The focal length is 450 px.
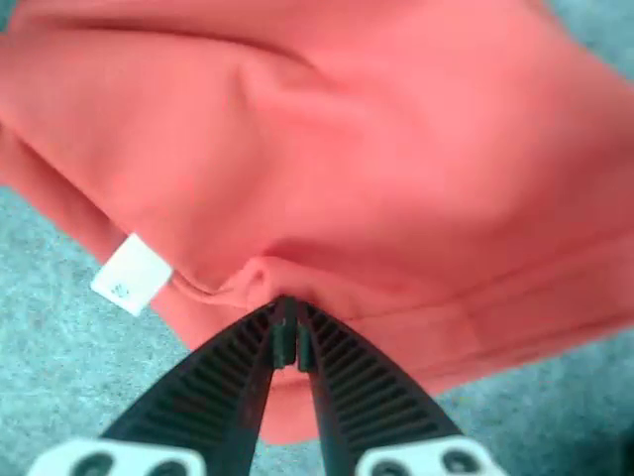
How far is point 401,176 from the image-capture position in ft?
0.446

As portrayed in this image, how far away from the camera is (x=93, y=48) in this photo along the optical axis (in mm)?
119

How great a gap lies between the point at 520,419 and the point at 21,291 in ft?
0.672

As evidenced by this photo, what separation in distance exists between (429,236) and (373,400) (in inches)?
2.67

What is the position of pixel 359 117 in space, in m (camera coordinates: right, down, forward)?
(0.013, -0.033, 0.129)

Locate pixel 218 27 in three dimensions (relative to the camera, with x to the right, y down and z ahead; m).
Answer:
(-0.025, -0.056, 0.121)

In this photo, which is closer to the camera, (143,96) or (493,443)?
(143,96)

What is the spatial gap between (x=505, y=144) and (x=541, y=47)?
0.086 ft

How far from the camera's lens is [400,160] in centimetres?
13.4

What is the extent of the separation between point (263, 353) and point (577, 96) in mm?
108

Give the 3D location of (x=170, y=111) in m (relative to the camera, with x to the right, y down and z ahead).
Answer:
(-0.039, -0.034, 0.124)

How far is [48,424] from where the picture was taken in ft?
0.618

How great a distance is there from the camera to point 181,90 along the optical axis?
0.123m

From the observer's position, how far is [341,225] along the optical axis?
0.470 feet

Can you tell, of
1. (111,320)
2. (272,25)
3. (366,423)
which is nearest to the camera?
(366,423)

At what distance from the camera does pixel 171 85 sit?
12.3 centimetres

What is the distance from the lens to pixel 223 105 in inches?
4.91

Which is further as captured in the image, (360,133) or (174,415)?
(360,133)

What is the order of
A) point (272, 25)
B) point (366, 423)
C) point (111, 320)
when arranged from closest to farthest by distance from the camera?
point (366, 423) < point (272, 25) < point (111, 320)

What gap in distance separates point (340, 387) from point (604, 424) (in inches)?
6.44

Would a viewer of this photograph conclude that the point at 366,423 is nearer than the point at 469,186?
Yes

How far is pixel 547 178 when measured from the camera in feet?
0.436
